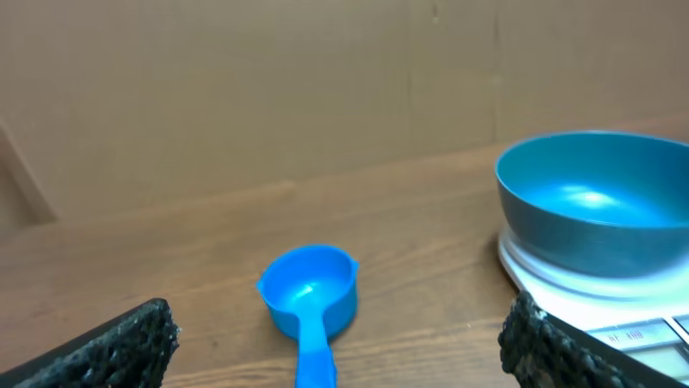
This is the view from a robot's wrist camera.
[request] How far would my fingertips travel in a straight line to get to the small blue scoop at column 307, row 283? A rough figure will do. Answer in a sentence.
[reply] The distance from the fingertips to the small blue scoop at column 307, row 283 is 11 inches.
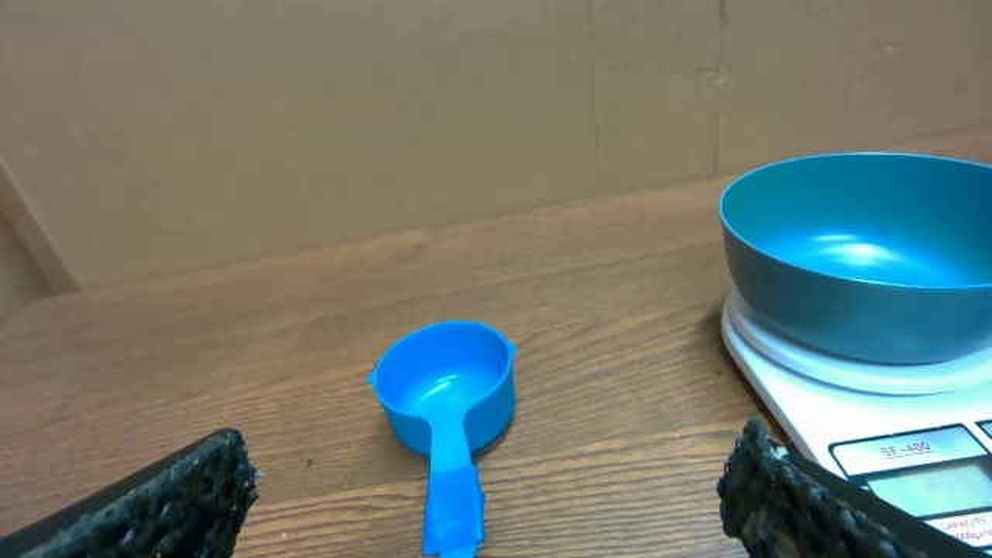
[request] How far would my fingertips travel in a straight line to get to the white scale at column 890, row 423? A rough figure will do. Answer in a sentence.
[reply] The distance from the fingertips to the white scale at column 890, row 423 is 10 inches.
